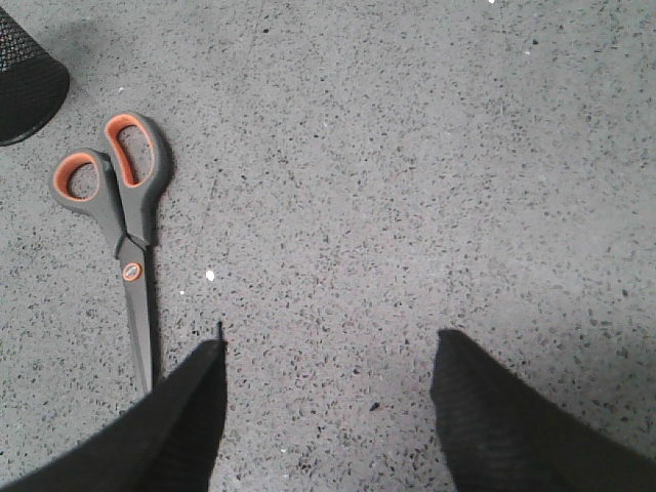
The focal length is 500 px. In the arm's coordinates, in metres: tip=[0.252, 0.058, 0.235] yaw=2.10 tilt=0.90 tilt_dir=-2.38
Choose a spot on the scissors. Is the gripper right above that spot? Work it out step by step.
Scissors: pixel (121, 204)
Going straight down, the gripper lands at: (414, 433)
Gap right in the image ≈ -0.159 m
Gap up in the image ≈ 0.140 m
Image right, in the arm's axes = (cos(yaw), sin(yaw)) = (cos(2.10), sin(2.10)) = (-0.505, 0.863)
Image up, in the arm's axes = (-sin(yaw), cos(yaw)) = (-0.863, -0.505)
Move = gap right × image right + gap up × image up = -0.159 × (-0.505, 0.863) + 0.140 × (-0.863, -0.505) = (-0.041, -0.208) m
New position = tip + move = (0.252, 0.058) + (-0.041, -0.208) = (0.211, -0.150) m
Distance to move = √((-0.041)² + (-0.208)²) = 0.212 m
Lined up (within 0.02 m)? 0.212 ≥ 0.02, so no
